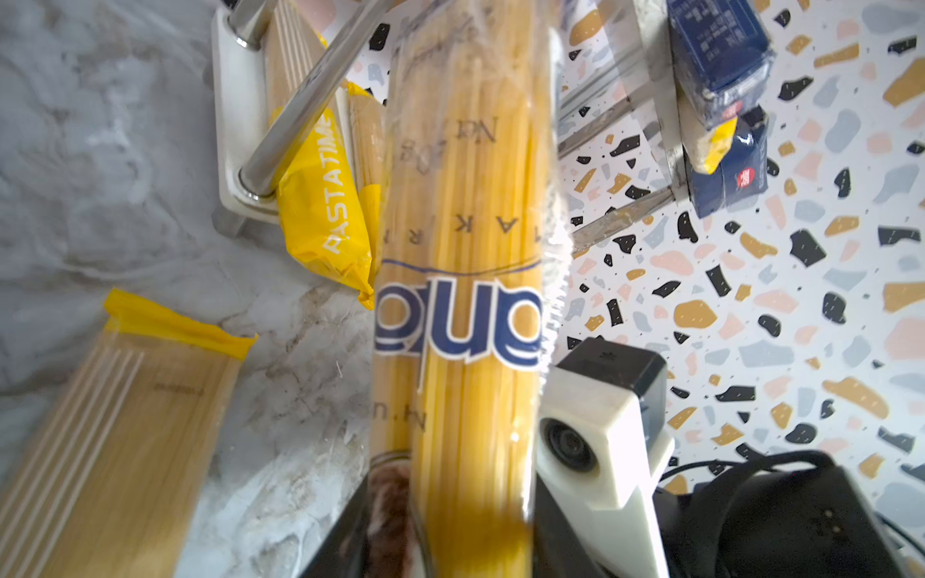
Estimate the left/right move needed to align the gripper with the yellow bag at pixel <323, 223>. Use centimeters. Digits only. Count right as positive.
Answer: -9.8
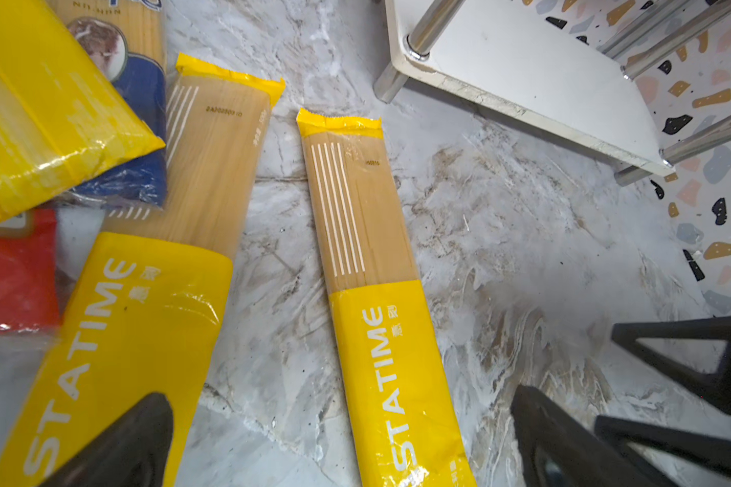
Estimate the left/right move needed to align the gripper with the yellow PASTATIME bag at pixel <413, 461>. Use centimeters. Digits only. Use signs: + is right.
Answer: 4.7
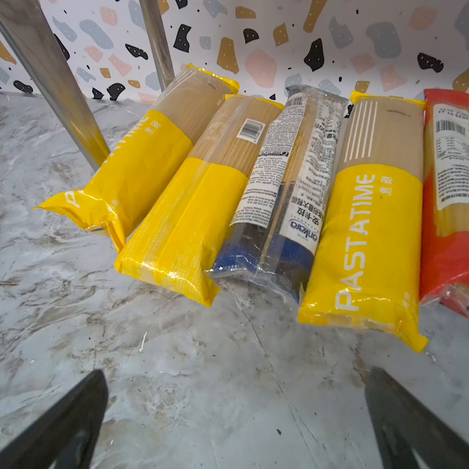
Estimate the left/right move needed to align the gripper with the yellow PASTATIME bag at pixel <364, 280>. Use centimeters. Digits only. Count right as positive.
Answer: 8.8
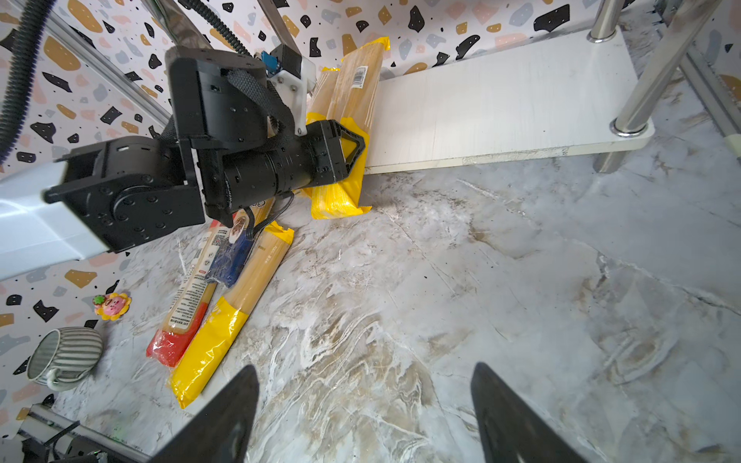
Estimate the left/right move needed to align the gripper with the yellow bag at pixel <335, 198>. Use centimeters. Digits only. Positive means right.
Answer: -3.5
